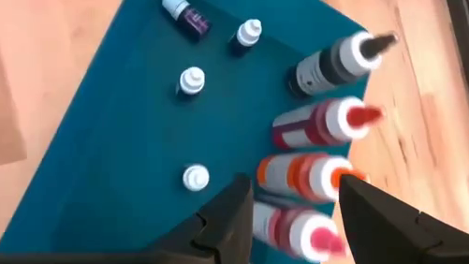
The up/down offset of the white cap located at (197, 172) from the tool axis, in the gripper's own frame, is 2.2 inches down.
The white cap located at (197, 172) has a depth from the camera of 9.3 inches.
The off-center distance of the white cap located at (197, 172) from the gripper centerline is 2.6 inches left.
